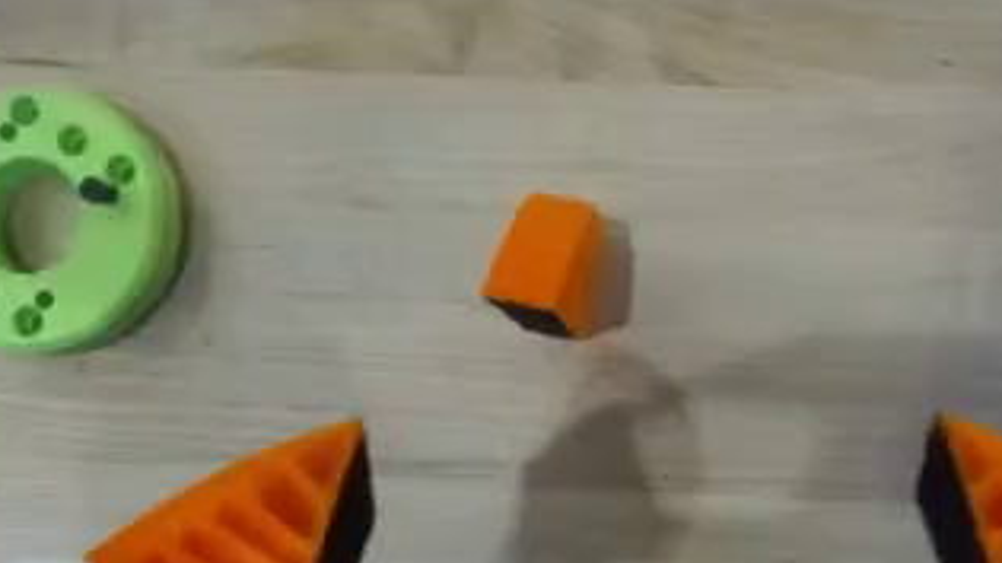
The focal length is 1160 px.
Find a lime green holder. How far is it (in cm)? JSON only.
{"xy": [27, 135], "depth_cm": 37.9}
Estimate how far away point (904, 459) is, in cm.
38.4
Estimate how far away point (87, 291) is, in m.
0.376
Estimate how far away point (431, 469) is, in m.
0.390
